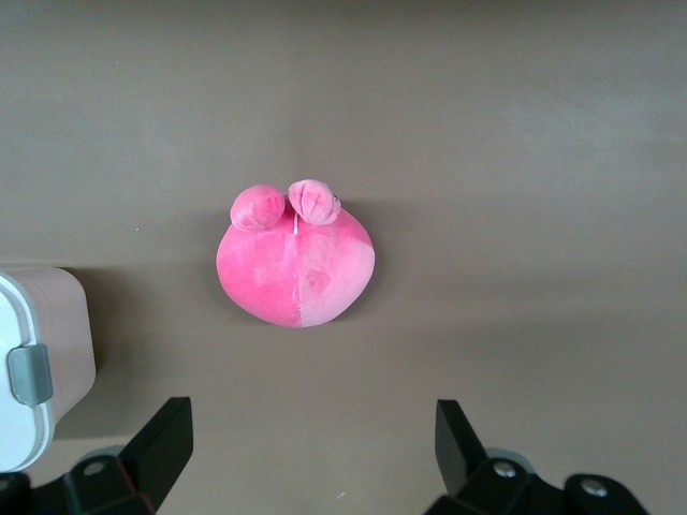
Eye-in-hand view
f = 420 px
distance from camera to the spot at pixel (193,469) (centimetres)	63.0
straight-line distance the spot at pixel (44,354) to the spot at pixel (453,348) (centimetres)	50.9
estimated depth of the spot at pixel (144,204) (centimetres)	56.9
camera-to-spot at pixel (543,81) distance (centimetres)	55.0
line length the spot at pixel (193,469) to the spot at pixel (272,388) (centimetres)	18.1
